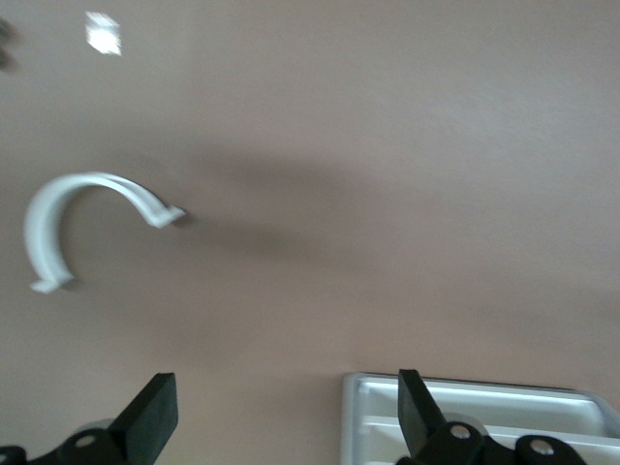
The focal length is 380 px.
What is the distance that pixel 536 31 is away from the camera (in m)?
0.339

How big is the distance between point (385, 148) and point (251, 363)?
0.298m

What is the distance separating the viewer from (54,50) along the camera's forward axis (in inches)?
15.21

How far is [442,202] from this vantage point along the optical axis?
387 millimetres

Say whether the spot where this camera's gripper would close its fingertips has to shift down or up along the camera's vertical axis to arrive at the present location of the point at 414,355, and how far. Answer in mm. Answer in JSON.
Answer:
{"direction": "down", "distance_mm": 76}

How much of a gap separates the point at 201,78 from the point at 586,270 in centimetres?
44.5

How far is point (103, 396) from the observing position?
498 millimetres

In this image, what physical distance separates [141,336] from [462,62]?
47.2 cm

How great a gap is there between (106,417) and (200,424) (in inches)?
5.21

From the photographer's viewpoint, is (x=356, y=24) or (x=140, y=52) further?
(x=140, y=52)

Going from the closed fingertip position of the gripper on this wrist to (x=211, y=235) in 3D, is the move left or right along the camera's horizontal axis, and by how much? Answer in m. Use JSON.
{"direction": "left", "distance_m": 0.104}

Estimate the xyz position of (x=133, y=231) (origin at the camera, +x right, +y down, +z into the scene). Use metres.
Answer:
(-0.207, -0.007, 0.431)

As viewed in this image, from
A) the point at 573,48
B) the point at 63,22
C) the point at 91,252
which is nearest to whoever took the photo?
the point at 573,48

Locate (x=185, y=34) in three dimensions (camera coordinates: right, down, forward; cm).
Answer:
(-12.7, -20.1, 36.9)

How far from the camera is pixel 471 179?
14.90 inches

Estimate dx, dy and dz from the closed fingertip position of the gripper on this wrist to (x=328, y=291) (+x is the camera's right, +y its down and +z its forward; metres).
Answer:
(0.028, -0.001, 0.262)

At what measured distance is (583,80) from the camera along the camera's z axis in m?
0.345

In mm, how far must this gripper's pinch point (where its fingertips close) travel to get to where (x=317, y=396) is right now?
329

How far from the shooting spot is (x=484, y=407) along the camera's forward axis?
1.391 ft

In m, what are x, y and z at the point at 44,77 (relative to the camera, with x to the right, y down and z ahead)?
(-0.285, -0.169, 0.395)

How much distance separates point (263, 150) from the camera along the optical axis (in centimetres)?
39.2

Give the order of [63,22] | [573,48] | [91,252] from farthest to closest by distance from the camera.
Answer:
[91,252] → [63,22] → [573,48]

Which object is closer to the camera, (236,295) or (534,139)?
(534,139)

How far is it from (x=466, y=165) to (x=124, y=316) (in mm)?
432

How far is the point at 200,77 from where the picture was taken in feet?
1.244

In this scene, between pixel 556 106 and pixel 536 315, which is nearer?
pixel 556 106

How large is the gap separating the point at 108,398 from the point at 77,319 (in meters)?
0.118
